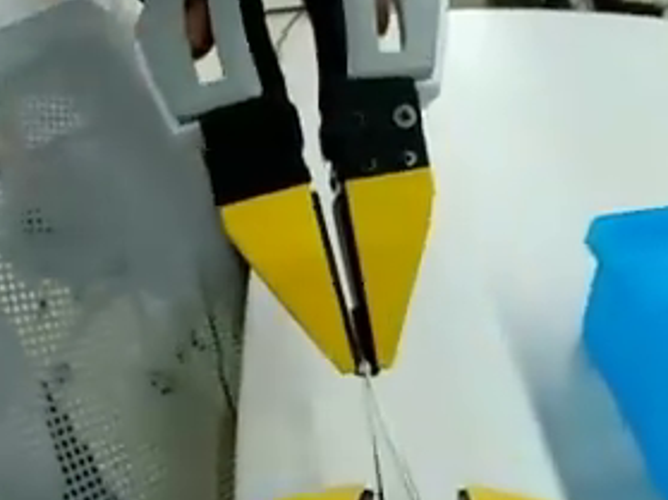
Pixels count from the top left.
1. The surface at 56,72 or the surface at 199,183: which one is nearer the camera? Answer in JSON.
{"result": "surface at 56,72"}
2. What's the distance from my viewpoint to the surface at 144,458? Use m. Answer in JSON.
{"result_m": 0.172}
3. By what amount is the surface at 298,72 deeper than the surface at 559,190? Use m. Answer in JSON.
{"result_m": 0.211}
4. Estimate depth: the surface at 561,381. Use m. Answer in JSON.
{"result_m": 0.173}
